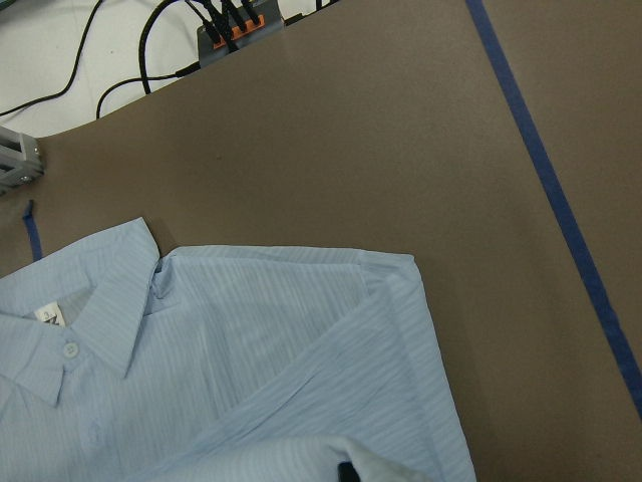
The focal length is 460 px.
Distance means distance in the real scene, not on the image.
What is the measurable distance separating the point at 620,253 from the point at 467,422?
0.139 metres

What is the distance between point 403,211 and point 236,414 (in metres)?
0.186

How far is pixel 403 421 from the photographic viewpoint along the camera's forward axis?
11.59 inches

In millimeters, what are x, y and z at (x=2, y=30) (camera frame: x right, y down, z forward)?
(-419, -273, 603)

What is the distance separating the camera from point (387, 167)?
32.9cm

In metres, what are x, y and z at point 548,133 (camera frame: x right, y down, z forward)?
(0.147, -0.069, 0.302)

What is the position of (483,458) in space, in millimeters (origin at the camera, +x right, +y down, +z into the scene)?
(99, 135, 286)

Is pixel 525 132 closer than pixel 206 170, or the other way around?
pixel 525 132

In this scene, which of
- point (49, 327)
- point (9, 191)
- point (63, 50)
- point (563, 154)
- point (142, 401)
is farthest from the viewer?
point (63, 50)

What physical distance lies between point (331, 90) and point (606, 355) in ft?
0.833

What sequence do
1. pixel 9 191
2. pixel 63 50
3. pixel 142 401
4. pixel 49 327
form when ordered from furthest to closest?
pixel 63 50
pixel 9 191
pixel 49 327
pixel 142 401

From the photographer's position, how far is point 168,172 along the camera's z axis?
37.8cm

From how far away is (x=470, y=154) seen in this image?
0.314 metres

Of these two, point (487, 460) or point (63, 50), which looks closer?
point (487, 460)

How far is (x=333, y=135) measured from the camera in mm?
343

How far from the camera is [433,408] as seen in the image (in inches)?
11.12

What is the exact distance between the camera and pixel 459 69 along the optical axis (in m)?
0.324

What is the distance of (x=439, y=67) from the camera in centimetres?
32.8

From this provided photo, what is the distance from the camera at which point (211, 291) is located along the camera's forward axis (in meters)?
0.349

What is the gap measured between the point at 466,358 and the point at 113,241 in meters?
0.284

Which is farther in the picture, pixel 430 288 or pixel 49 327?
pixel 49 327

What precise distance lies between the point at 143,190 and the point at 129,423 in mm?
183

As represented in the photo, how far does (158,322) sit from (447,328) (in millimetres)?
215
